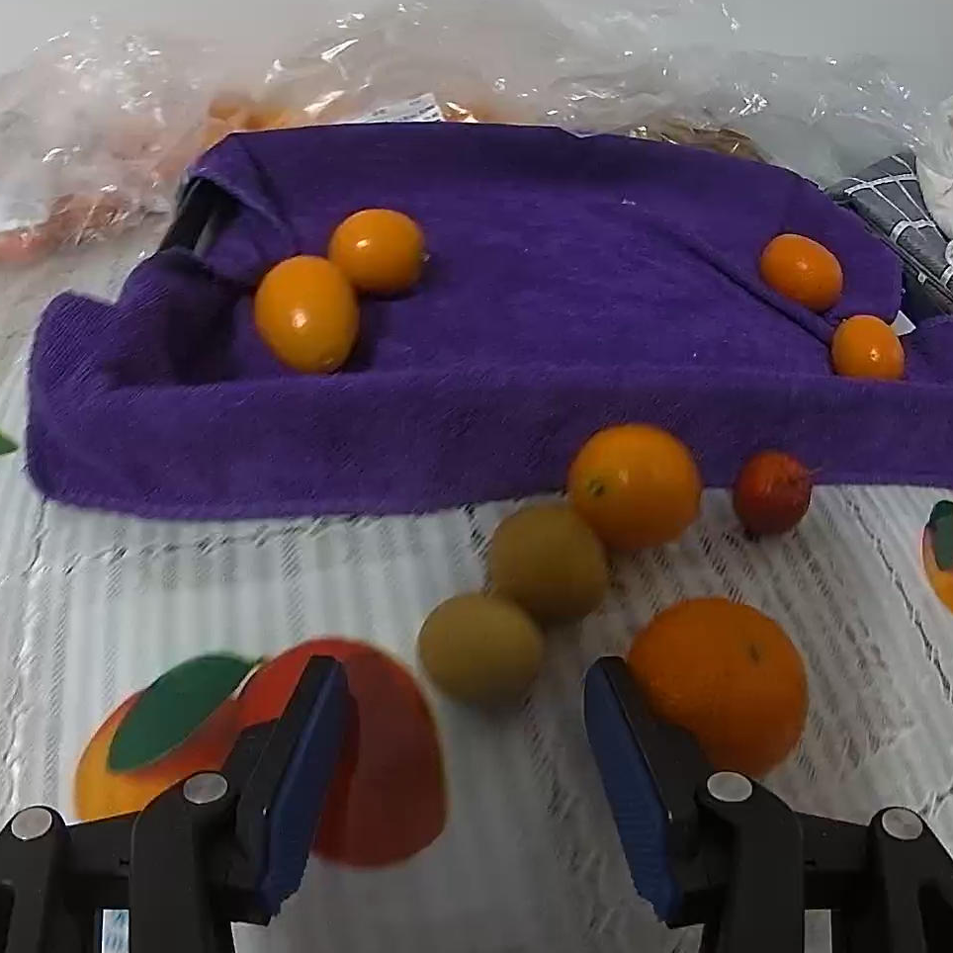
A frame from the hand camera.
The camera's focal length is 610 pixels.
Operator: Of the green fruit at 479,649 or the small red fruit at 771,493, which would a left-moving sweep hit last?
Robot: the green fruit
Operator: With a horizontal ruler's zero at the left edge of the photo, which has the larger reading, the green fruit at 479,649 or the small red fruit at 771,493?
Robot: the small red fruit
